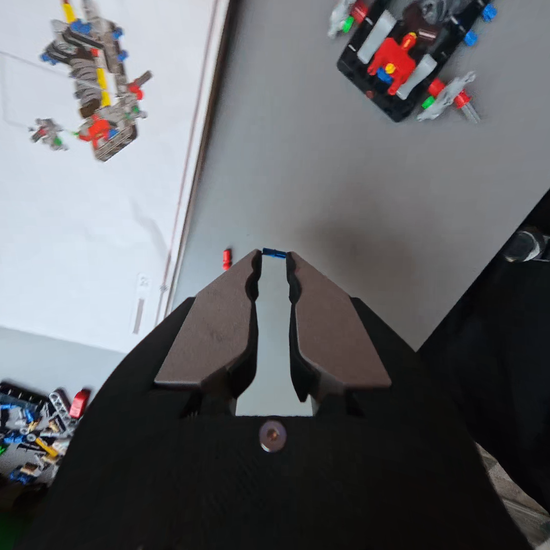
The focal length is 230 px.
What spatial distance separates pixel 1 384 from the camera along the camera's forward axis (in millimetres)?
190

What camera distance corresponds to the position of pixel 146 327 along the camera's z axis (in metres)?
0.185

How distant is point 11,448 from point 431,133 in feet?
1.426

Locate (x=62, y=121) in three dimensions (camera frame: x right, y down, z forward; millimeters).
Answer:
(-129, -93, 140)

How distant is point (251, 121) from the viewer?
0.501 feet

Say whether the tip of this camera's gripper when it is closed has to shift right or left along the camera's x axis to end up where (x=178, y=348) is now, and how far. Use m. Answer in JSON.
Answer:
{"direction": "left", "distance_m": 0.030}

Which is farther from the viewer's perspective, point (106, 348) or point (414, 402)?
point (106, 348)

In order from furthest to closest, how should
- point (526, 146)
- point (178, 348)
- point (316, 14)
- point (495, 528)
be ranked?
point (526, 146) → point (316, 14) → point (178, 348) → point (495, 528)

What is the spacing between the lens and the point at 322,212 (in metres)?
0.171

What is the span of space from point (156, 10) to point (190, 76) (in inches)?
1.27

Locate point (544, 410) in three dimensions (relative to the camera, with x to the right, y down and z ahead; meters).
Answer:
(0.219, 0.110, 0.188)

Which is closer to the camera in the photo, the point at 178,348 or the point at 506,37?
the point at 178,348

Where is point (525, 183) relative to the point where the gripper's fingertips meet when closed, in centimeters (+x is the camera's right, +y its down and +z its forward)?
(19.1, -5.5, 2.3)

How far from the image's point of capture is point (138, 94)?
0.448 feet

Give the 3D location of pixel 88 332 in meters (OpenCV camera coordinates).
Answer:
(-0.148, 0.045, 0.184)

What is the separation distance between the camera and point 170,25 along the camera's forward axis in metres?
0.126

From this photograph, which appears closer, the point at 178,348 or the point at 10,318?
the point at 178,348

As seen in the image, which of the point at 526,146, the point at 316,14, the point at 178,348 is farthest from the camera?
the point at 526,146

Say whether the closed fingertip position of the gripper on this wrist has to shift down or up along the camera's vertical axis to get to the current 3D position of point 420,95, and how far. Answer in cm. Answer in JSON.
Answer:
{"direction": "up", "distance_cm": 9.8}

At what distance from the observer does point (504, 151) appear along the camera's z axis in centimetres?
16.8

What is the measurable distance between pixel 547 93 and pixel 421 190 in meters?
0.101

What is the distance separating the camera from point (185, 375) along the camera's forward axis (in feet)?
0.216

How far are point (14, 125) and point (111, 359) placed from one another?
171 mm

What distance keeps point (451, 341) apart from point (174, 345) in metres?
0.285

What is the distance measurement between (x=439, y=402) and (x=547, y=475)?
0.831ft

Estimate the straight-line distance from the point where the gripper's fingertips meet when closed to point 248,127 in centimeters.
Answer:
8.5

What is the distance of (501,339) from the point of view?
0.211 metres
